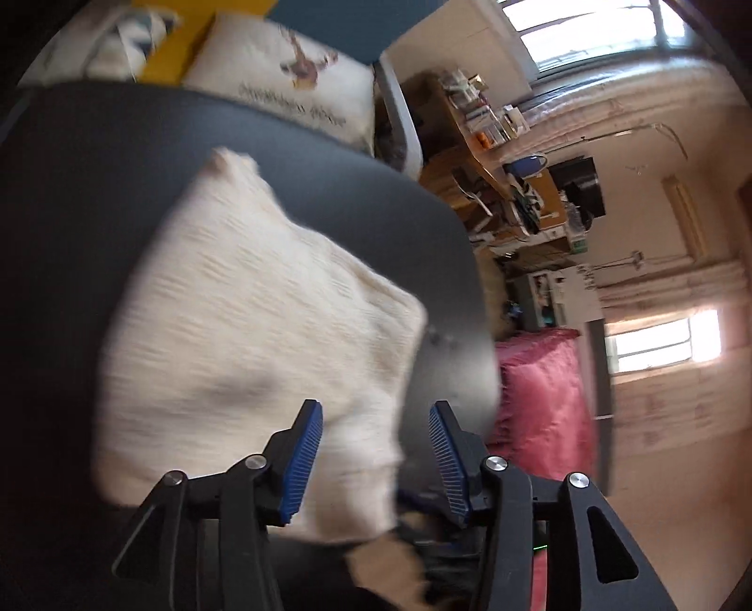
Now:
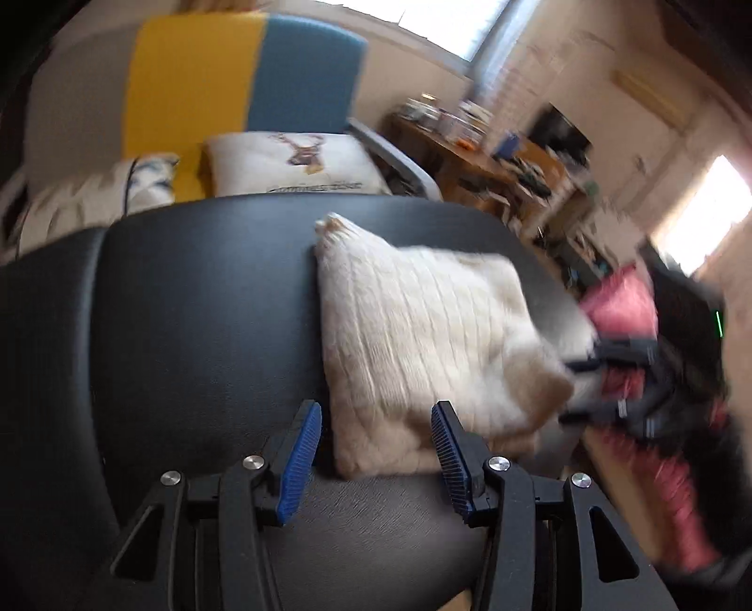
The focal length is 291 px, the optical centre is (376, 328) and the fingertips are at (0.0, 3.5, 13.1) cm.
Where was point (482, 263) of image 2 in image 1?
[386, 292]
